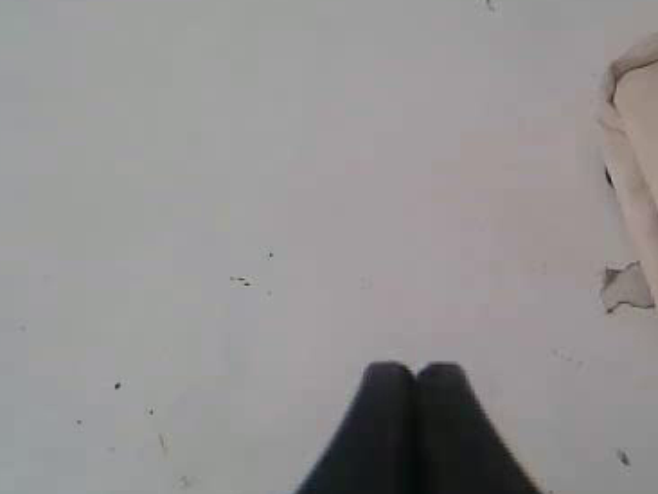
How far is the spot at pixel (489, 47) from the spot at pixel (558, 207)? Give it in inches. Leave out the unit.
4.8
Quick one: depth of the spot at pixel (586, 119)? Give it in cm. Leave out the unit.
37.8
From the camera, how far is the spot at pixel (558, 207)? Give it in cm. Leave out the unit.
34.1
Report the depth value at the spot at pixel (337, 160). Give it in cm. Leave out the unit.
37.6
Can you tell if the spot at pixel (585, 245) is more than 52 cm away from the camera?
no
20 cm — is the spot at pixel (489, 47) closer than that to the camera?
no
